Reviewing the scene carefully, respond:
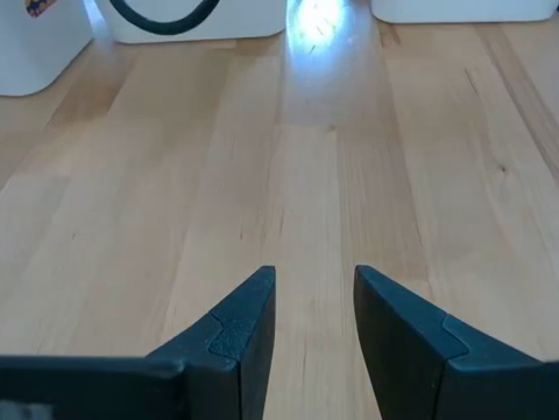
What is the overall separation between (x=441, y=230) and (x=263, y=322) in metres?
0.185

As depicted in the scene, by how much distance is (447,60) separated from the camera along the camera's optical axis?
0.347 m

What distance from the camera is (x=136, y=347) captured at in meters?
0.192

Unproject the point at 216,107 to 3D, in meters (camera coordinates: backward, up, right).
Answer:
(-0.317, 0.085, -0.053)

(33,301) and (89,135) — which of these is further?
(89,135)

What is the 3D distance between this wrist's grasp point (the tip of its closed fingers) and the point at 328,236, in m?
0.124

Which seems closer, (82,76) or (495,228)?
(495,228)

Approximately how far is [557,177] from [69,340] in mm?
318

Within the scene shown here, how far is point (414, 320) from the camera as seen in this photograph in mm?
72

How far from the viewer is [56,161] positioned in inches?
11.16

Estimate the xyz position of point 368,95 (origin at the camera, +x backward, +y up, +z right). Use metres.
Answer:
(-0.320, 0.097, 0.075)

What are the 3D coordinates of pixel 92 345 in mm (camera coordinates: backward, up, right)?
(-194, -71, -97)

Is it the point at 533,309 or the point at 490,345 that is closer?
the point at 490,345

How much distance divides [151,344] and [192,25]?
30.4 centimetres

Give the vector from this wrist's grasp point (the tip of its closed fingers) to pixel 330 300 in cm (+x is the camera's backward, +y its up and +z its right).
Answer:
(-9.6, -2.9, 1.8)

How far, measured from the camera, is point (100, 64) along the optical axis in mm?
368

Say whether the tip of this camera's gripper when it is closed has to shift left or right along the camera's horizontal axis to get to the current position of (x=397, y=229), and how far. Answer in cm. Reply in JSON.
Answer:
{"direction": "right", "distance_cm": 6.3}

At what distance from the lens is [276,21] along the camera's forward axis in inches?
14.58

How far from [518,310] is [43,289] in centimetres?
26.3

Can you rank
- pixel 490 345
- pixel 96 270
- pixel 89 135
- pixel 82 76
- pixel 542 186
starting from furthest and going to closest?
pixel 82 76 > pixel 89 135 > pixel 542 186 > pixel 96 270 > pixel 490 345

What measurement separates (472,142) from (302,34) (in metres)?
0.208

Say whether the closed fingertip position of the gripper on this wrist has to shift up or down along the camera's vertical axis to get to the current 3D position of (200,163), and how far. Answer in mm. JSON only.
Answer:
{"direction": "up", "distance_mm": 54}

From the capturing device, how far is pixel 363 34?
0.383m

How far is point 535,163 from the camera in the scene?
0.862 feet

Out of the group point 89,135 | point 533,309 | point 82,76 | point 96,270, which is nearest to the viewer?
point 533,309

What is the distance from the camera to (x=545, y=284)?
0.206 m

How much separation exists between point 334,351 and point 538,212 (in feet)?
0.524
